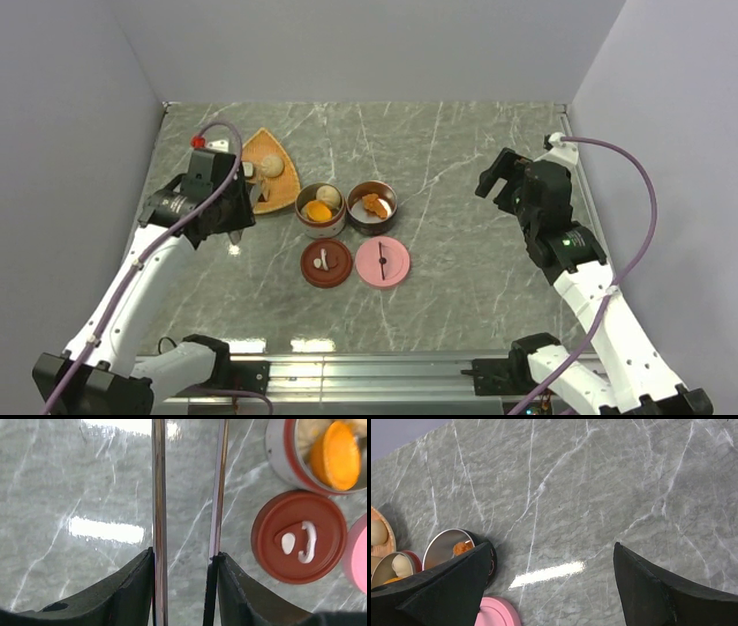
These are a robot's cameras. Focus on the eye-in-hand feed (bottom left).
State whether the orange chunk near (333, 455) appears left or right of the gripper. right
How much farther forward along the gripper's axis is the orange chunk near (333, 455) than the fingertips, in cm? 13.4
